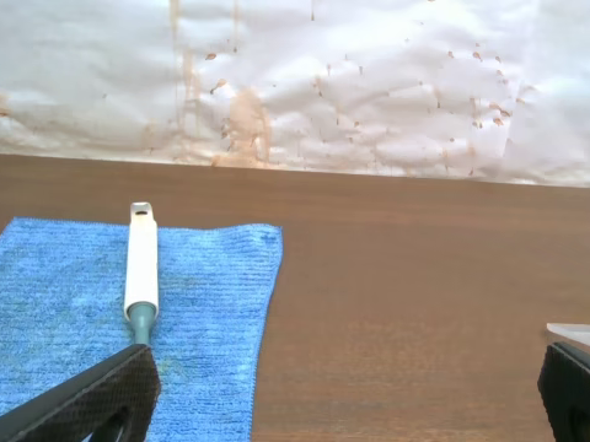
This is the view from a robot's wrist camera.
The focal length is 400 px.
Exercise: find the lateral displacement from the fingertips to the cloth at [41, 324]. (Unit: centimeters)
left: 24.8

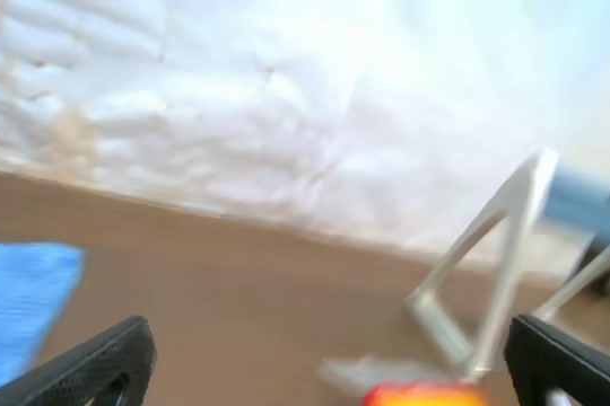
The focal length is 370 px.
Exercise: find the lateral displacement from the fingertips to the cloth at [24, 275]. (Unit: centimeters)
left: 29.8

